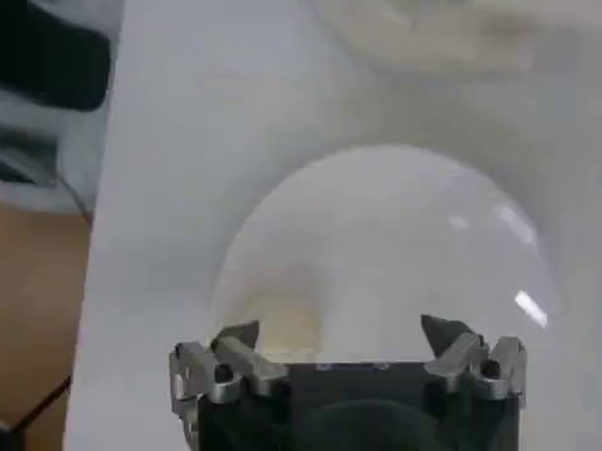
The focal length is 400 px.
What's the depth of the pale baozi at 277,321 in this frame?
The depth is 14.2 inches.
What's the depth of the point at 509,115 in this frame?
The depth is 14.9 inches.
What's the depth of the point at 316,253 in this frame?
The depth is 14.3 inches.
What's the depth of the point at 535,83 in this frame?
The depth is 15.0 inches.
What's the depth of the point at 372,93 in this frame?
The depth is 14.9 inches.
